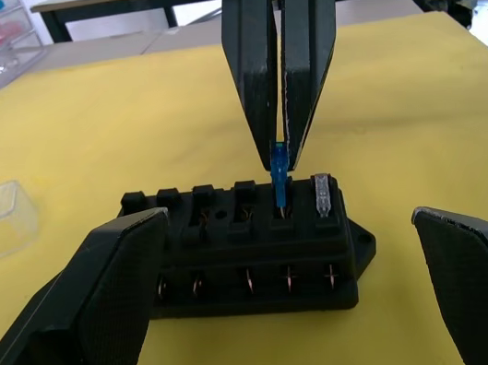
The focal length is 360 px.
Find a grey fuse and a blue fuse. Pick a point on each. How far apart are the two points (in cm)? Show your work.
Grey fuse: at (320, 196), depth ~ 12.0 cm
Blue fuse: at (279, 177), depth ~ 11.0 cm
Gap across the image ~ 1.6 cm
Depth gap = 12.0 - 11.0 = 1.0 cm
Distance = sqrt(gap across the image**2 + depth gap**2) = sqrt(1.6**2 + 1.0**2) = 1.9 cm
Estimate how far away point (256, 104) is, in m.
0.10
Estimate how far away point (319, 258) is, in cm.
11.7
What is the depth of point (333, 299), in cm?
12.1
